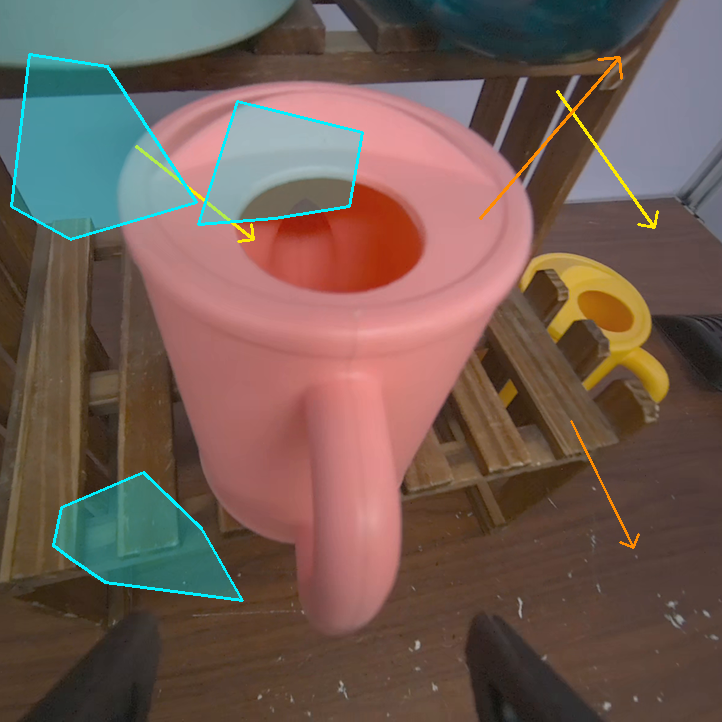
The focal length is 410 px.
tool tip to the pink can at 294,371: 6 cm.
